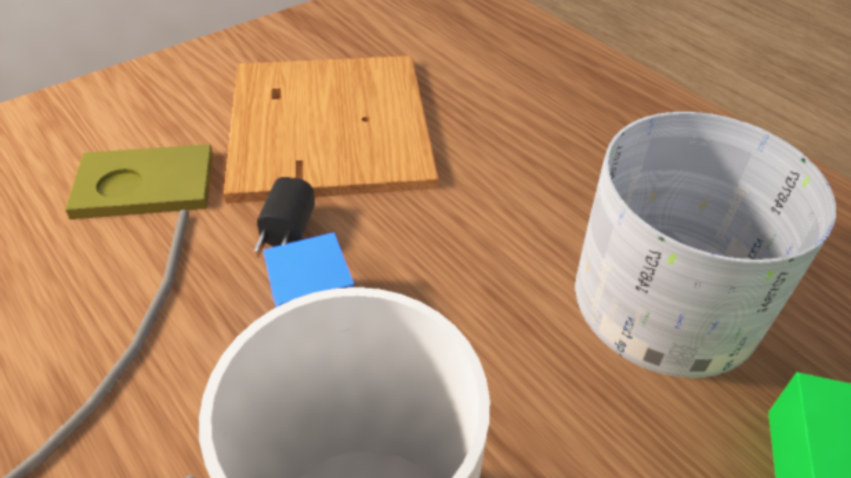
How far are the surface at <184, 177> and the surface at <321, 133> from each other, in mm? roughly 86 mm
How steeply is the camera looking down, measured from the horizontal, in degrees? roughly 47°
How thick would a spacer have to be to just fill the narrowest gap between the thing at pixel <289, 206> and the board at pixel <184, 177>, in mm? roughly 39 mm
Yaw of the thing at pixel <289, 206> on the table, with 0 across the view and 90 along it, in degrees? roughly 82°
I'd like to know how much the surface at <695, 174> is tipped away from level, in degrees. roughly 89°
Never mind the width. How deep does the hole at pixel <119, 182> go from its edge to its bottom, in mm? roughly 3 mm
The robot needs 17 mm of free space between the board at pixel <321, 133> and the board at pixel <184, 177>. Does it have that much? nope
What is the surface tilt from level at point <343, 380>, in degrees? roughly 90°
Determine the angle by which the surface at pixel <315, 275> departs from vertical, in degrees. roughly 90°
